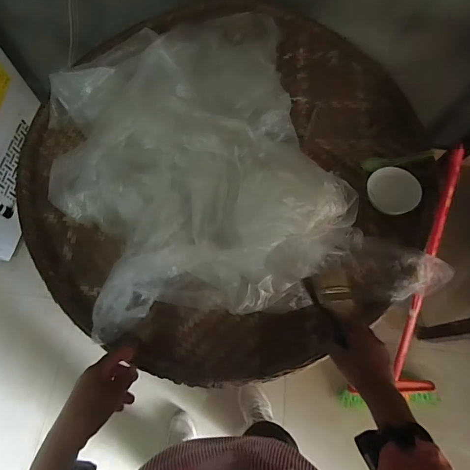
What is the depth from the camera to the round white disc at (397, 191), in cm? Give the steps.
Edge pixels: (366, 191), (422, 191)
Physical size parallel to the image plane: about 13.0 cm
Size in the image = 422 - 366 = 56 px
Focal length: about 340 px
Depth = focal length * physical size / size in the image = 340 * 13.0 / 56 = 78.9 cm
